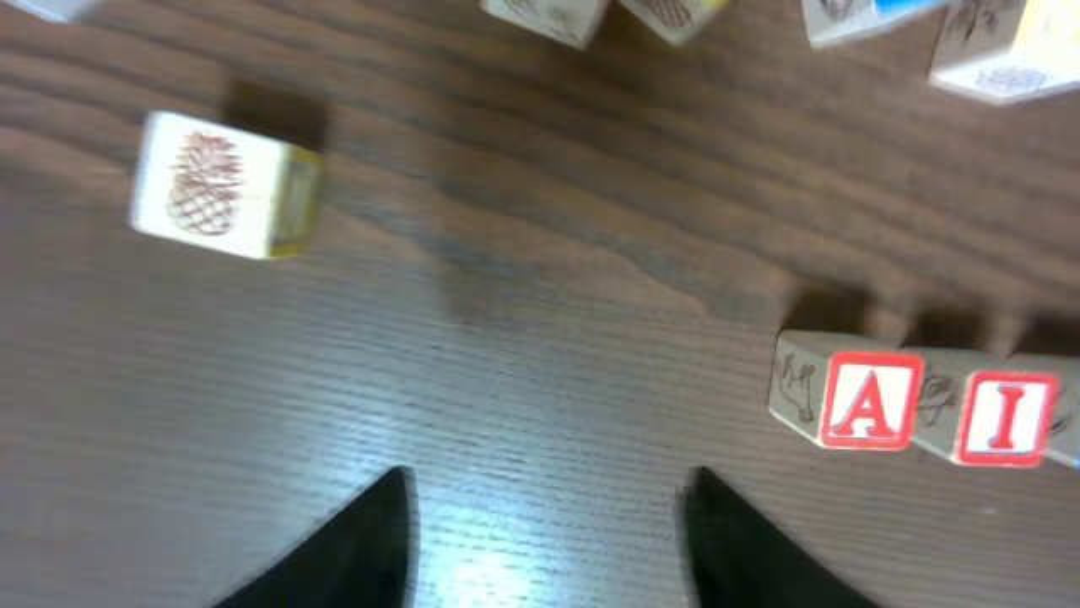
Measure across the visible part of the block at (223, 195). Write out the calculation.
Actual span ≈ 2.9 cm
Edge pixels: (212, 247), (239, 130)
Apparent span = √((239 − 212)² + (247 − 130)²) = 120 px
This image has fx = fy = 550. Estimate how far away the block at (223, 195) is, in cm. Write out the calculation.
Depth = focal length × actual span ÷ apparent span = 550 × 2.9 ÷ 120 = 13.3 cm
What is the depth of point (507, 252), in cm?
17.1
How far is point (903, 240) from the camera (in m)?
0.185
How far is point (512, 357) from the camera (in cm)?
17.6
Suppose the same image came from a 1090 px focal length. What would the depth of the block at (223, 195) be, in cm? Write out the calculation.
Depth = focal length × actual span ÷ apparent span = 1090 × 2.9 ÷ 120 = 26.3 cm
